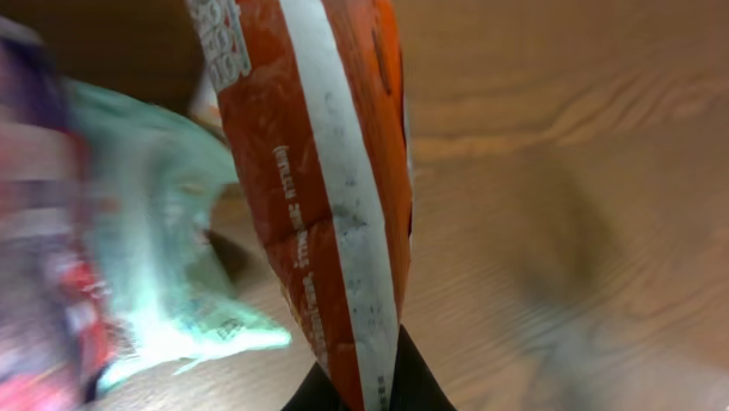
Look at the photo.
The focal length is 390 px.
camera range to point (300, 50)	7cm
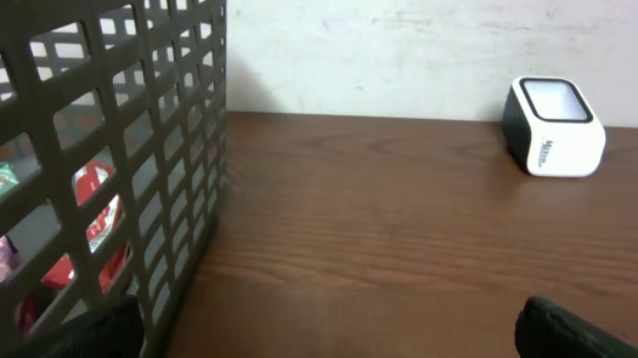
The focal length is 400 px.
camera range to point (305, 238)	37cm
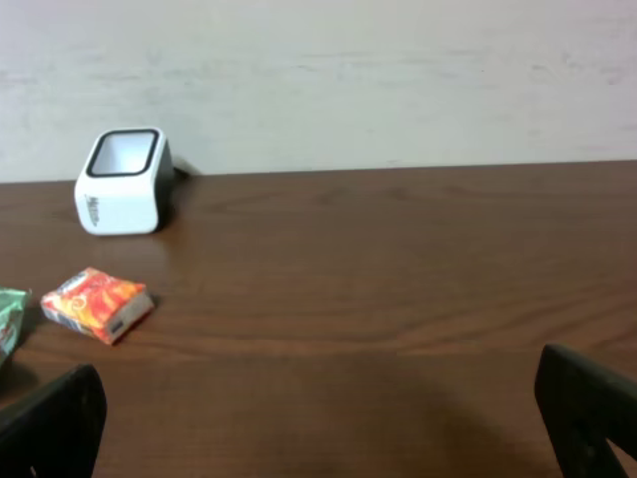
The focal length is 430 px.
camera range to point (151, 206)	46cm
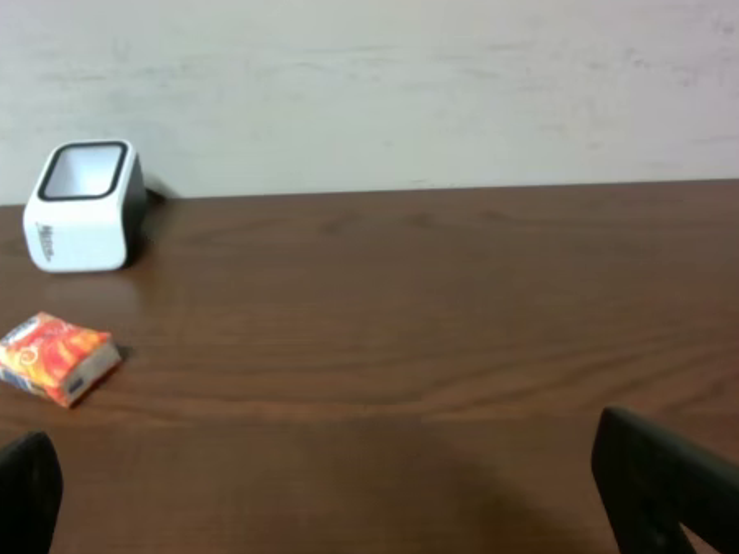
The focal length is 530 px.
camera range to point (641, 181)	64cm
